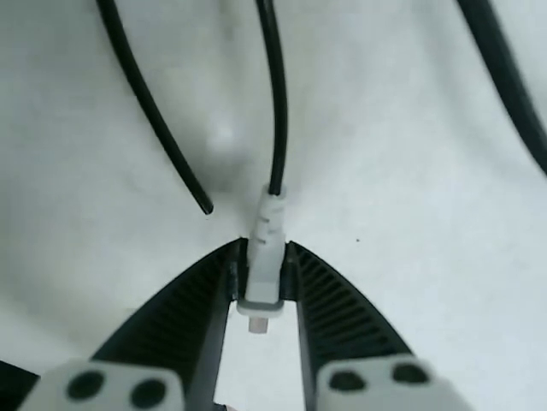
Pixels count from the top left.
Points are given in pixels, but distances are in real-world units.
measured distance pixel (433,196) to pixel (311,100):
1.9 inches
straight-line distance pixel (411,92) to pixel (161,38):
2.6 inches
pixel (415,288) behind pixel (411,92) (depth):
1.8 inches
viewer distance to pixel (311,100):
4.1 inches
